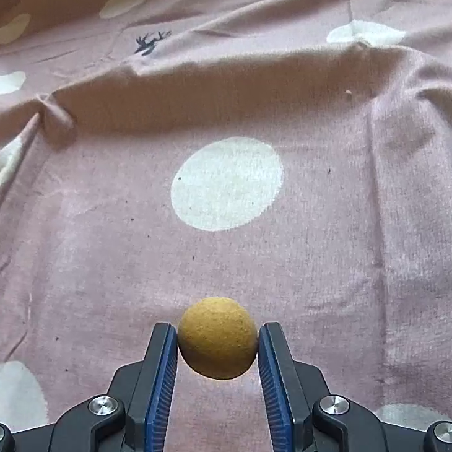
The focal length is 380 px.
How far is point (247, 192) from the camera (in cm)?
21.8
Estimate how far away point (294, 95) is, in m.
0.23
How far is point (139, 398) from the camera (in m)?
0.08
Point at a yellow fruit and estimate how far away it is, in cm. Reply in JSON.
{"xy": [218, 335], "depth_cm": 11.3}
